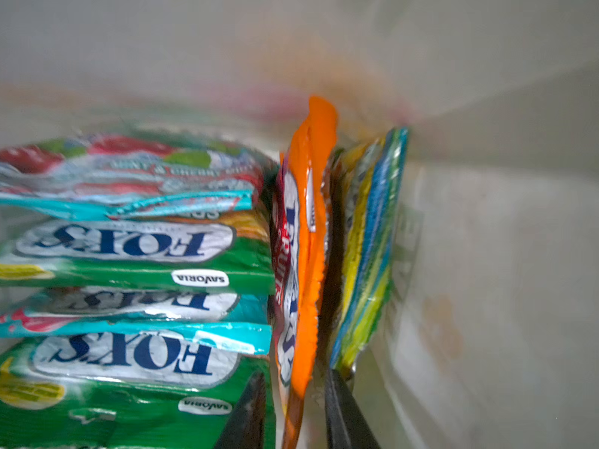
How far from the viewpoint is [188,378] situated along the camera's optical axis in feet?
0.569

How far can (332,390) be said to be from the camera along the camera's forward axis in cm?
7.7

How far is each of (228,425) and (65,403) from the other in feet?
0.612

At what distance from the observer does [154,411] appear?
16.6cm

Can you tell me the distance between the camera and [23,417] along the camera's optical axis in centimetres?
15.6

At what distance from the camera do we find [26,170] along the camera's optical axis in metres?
0.150

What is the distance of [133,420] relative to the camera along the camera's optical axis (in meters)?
0.162

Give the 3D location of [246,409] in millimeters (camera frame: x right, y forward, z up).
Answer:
(-15, 66, -48)

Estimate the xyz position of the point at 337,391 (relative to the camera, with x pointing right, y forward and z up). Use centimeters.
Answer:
(1.2, 7.5, -4.8)

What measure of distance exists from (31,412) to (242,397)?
19.9 centimetres

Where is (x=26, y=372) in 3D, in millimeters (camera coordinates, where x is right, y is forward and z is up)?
(-194, 168, -98)

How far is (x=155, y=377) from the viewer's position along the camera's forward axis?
0.561 feet

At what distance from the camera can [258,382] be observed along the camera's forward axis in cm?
7.8

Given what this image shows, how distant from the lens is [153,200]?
0.519 ft
